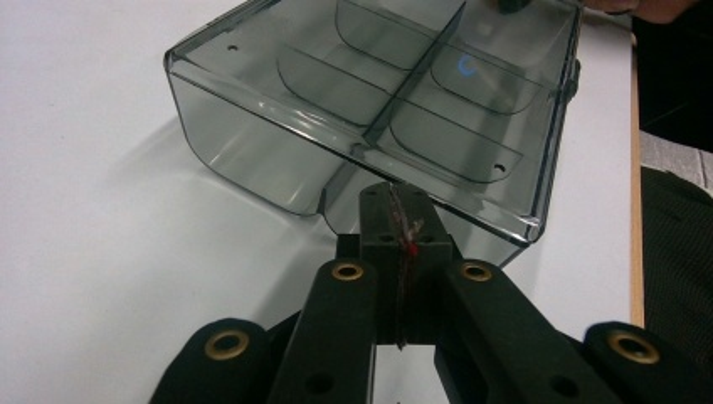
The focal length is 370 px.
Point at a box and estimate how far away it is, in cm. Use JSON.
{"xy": [342, 95], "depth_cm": 19.0}
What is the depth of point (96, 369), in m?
0.103
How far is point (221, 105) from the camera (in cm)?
11.2
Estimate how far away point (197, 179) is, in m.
0.147
